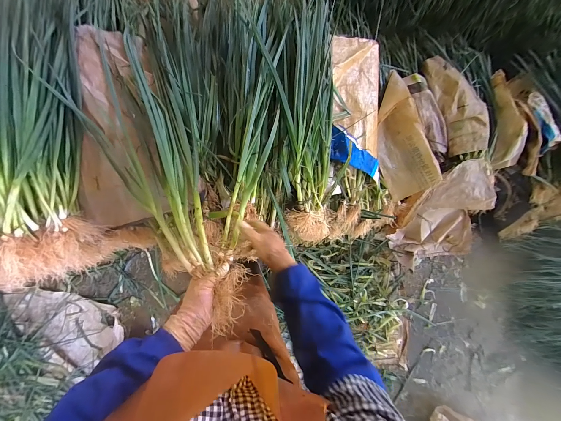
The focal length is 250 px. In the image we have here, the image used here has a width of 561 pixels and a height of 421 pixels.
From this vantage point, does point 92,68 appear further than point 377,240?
No

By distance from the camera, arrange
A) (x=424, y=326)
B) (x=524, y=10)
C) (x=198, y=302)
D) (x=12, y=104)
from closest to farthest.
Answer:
(x=198, y=302), (x=12, y=104), (x=524, y=10), (x=424, y=326)

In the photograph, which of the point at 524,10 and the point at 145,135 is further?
the point at 524,10

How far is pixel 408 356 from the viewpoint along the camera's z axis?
150.2 centimetres

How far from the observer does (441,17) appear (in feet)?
3.755

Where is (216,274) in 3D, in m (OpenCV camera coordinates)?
(-0.119, 0.120, 0.459)

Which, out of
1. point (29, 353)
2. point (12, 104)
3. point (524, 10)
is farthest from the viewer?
point (29, 353)

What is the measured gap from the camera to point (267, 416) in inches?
10.14

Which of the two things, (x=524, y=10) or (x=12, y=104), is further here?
(x=524, y=10)

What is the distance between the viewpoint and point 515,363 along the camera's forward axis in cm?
162.8

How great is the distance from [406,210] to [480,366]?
4.812 ft

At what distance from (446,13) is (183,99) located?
1.282 m

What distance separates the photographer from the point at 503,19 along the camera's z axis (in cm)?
109.6

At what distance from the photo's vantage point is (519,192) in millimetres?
1141

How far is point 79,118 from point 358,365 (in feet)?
2.813

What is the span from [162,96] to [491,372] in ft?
7.901

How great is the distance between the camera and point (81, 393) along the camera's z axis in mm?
312

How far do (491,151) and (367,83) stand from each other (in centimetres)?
69.8

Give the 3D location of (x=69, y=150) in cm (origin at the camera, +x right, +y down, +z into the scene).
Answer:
(-58.4, -16.7, 68.1)

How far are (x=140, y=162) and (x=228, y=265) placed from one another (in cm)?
36.2

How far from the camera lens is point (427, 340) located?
149.6 cm

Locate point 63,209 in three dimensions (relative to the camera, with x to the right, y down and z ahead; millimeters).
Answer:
(-594, -3, 673)

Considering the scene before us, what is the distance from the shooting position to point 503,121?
3.497 feet
